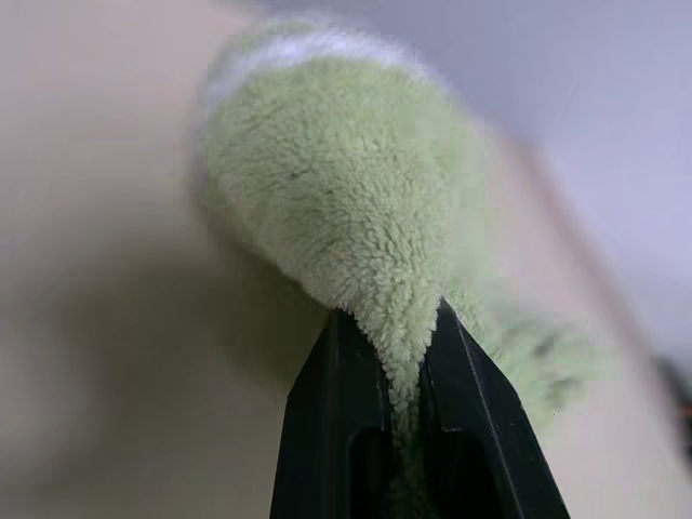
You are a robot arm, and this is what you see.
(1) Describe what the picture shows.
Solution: A black two-jawed gripper is pinching a fluffy light green cloth with a whitish edge above a pale, blurry surface.
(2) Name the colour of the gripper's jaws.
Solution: Black
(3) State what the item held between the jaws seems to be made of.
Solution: Soft, fluffy fabric
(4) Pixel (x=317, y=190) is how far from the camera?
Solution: 3.1 in
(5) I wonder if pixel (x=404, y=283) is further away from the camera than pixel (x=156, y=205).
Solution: nope
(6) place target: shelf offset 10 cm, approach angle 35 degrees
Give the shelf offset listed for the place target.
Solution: The shelf offset is 10 cm.
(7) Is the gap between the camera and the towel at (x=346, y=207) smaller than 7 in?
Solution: yep
